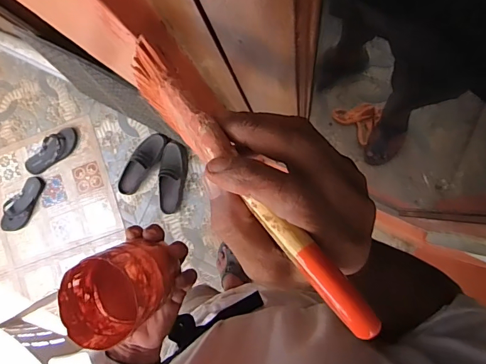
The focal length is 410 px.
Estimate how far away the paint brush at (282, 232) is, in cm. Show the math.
Edge pixels: (135, 45), (380, 323)
Actual size across the line of sight ≈ 19.4 cm
Apparent size = √((380 - 135)² + (323 - 45)²) = 371 px
Depth = focal length × actual size / apparent size = 410 × 19.4 / 371 = 21.4 cm
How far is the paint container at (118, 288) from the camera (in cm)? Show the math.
Edge pixels: (68, 336), (178, 257)
Actual size across the line of sight ≈ 14.0 cm
Apparent size = √((178 - 68)² + (336 - 257)²) = 135 px
Depth = focal length × actual size / apparent size = 410 × 14.0 / 135 = 42.5 cm
